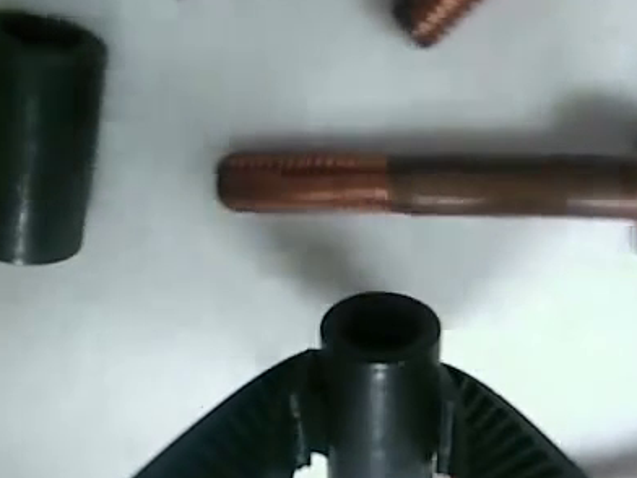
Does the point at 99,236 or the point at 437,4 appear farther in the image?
the point at 99,236

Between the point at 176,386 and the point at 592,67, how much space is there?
0.091 m

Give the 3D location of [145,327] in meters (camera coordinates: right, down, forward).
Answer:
(-0.031, 0.016, 0.134)

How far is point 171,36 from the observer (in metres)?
0.110

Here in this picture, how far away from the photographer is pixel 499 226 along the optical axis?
0.115 m

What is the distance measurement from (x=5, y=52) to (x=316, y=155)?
1.65 inches

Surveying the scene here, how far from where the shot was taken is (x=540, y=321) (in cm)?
12.2

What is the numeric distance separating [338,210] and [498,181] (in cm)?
2.4

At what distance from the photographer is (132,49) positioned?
11.1 cm

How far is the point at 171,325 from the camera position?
0.133 m

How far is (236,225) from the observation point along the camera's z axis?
12.2cm

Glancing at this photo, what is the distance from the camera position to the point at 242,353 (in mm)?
134

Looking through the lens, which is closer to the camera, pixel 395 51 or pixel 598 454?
pixel 395 51

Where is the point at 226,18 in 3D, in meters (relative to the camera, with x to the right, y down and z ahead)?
(-0.013, -0.031, 0.107)

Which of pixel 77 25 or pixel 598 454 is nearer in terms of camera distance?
pixel 77 25

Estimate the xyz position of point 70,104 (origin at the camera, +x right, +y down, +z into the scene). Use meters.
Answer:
(-0.033, -0.018, 0.104)

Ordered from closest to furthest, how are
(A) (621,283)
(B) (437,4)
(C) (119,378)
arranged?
(B) (437,4) < (A) (621,283) < (C) (119,378)

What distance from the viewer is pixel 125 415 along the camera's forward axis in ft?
0.473

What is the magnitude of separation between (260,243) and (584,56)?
58 millimetres

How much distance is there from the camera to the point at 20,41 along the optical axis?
0.337ft

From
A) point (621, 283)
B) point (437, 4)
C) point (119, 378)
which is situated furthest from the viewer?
point (119, 378)

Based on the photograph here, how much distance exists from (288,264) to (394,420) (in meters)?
0.032

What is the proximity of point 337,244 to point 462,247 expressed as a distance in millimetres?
21
